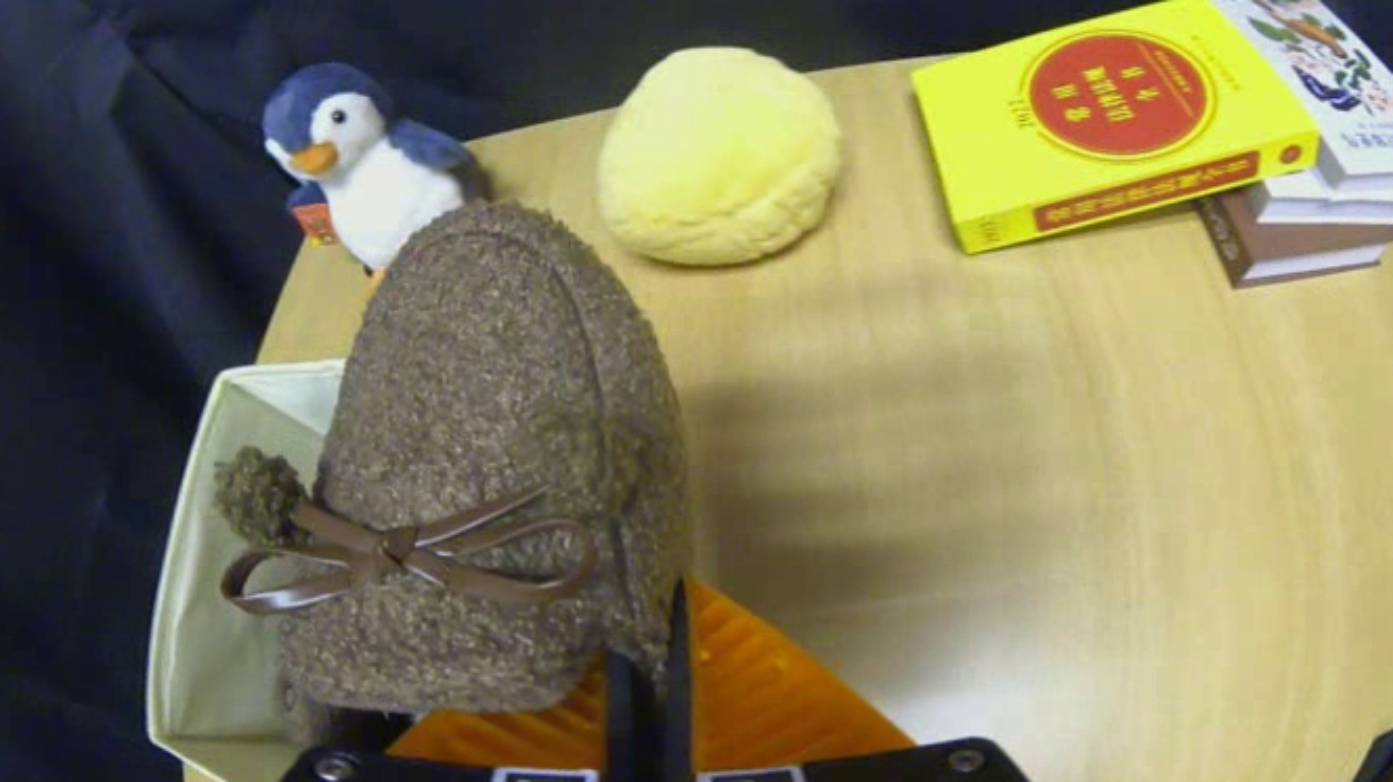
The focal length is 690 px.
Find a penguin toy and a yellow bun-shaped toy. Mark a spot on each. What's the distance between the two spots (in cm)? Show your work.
Penguin toy: at (368, 158), depth ≈ 50.5 cm
Yellow bun-shaped toy: at (722, 141), depth ≈ 41.1 cm
Difference in the image plane ≈ 27.1 cm
Depth difference = 50.5 - 41.1 = 9.4 cm
Total distance = √(difference in the image plane² + depth difference²) = √(27.1² + 9.4²) = 28.7 cm
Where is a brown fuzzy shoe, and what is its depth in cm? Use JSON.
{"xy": [479, 546], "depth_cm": 11.5}
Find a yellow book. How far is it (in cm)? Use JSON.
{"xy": [1112, 116], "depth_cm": 37.4}
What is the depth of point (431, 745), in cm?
8.0
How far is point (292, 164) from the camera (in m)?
0.475
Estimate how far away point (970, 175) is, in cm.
42.2
